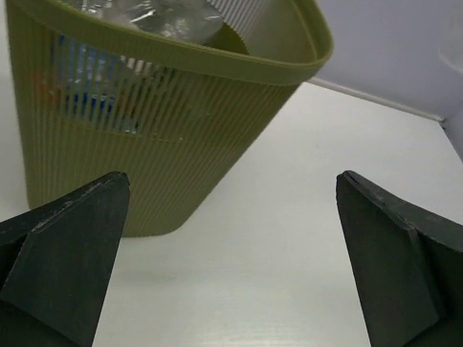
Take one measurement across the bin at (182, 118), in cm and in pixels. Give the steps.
Real size ~ 21.7 cm
Edges: (11, 69), (319, 69)
Apparent size = 319 - 11 = 308 px
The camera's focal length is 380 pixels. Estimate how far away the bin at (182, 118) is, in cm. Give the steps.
Distance from the camera = focal length * real size / apparent size = 380 * 21.7 / 308 = 26.8 cm
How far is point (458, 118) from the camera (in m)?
1.038
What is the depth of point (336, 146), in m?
0.731
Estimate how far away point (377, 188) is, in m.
0.122
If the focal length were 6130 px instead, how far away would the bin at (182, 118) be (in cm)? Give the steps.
Distance from the camera = focal length * real size / apparent size = 6130 * 21.7 / 308 = 431.9 cm
